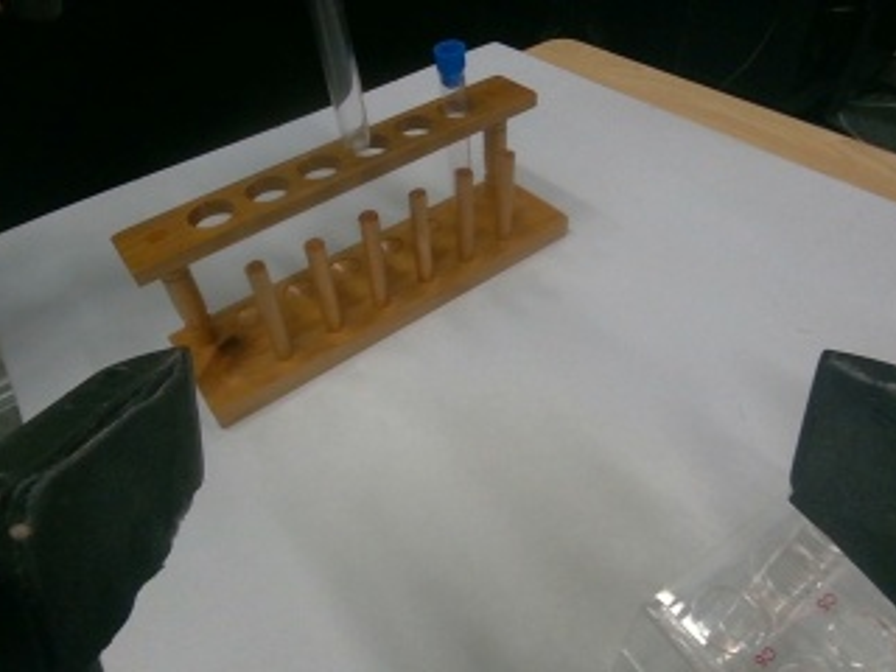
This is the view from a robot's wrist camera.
Question: Is the 15 cm finger gap too small to fit the wooden rack at pixel (x=309, y=317)? (Y/N)
Answer: N

Question: Which way, right or left, should the wooden rack at pixel (x=309, y=317) be shifted to be centred horizontally in the image?
Answer: Right

